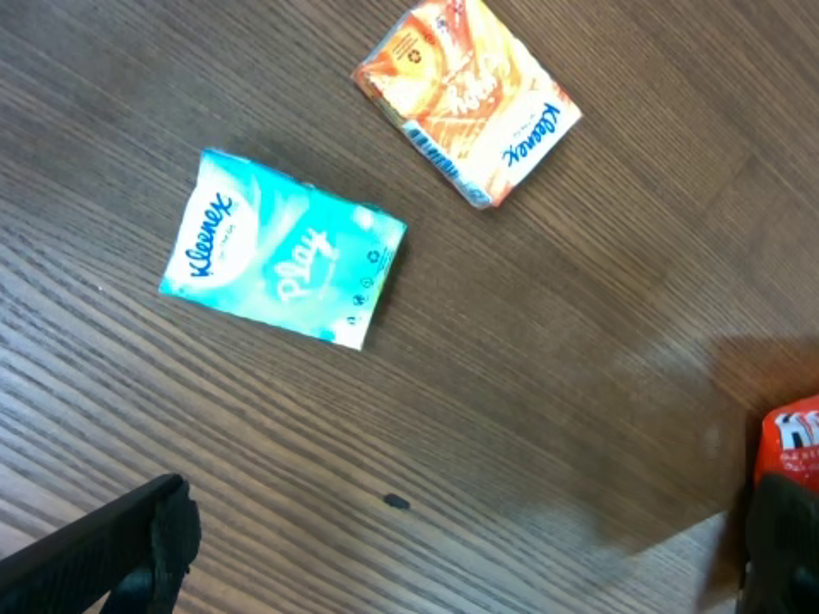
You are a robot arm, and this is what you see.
If the Kleenex pack were pushed straight toward the orange packet seen at (464,99), which way would it move from the camera's view, left or right? Answer: Right.
Working up from the photo's lower edge, would the orange packet seen at (464,99) be met sooner than the Kleenex pack? Answer: No.
Turn this photo 90° to the right: does the Kleenex pack end up above or below the orange packet seen at (464,99)? Answer: Above.
